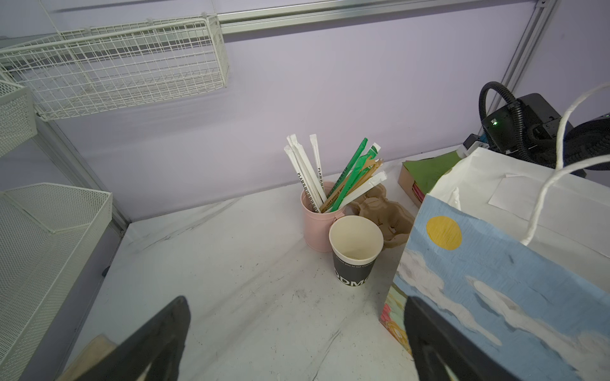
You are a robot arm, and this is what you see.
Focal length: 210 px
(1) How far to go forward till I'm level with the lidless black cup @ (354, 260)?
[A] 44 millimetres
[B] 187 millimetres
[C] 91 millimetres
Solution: B
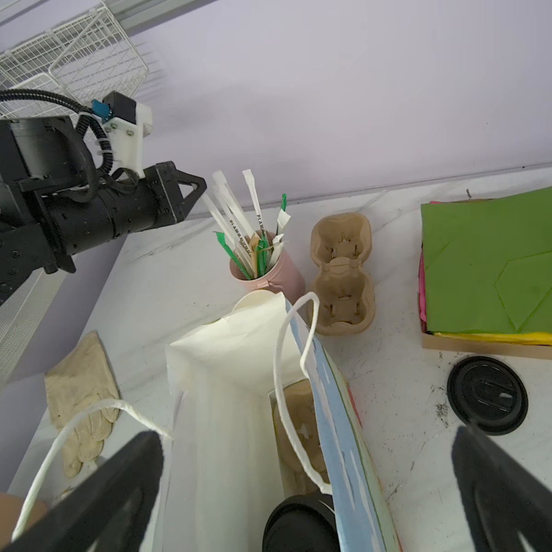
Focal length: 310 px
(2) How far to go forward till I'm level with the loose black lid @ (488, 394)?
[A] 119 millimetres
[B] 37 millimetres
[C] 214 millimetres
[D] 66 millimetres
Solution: C
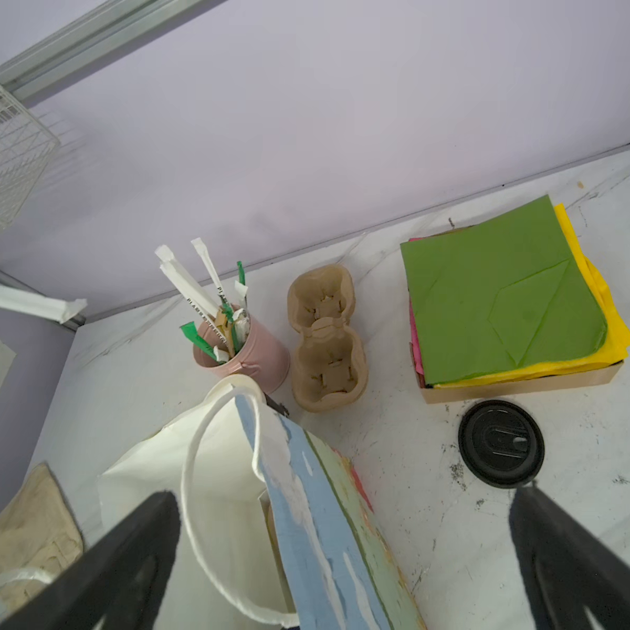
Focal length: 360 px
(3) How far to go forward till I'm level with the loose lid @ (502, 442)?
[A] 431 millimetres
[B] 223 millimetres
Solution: B
